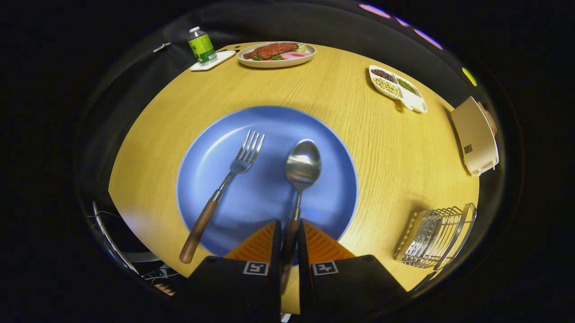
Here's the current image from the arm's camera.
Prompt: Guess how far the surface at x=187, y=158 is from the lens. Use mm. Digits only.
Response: 148

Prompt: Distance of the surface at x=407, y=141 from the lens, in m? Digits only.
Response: 0.184

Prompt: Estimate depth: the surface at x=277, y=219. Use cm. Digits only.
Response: 15.2

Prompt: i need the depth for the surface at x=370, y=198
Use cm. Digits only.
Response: 16.2

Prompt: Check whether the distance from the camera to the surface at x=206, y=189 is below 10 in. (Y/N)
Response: Y

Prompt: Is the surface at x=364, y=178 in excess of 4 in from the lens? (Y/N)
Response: Y

